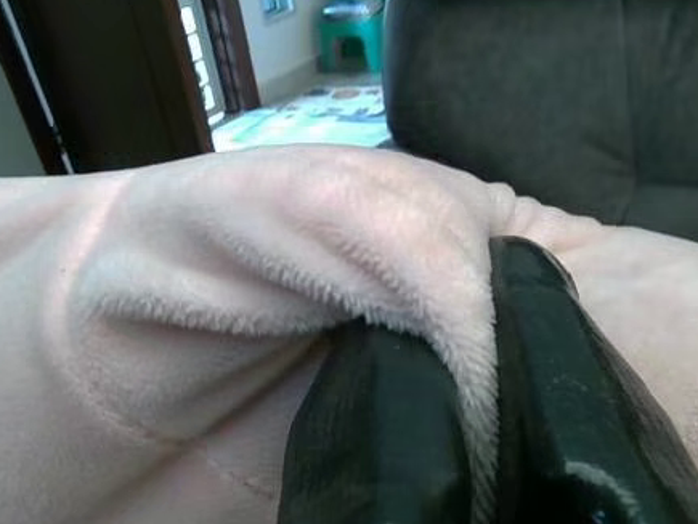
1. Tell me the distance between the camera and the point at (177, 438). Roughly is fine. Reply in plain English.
I'd estimate 88 mm.
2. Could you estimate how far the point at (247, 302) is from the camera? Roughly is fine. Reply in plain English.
74 mm.
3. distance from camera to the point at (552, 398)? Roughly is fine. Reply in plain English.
About 59 mm.
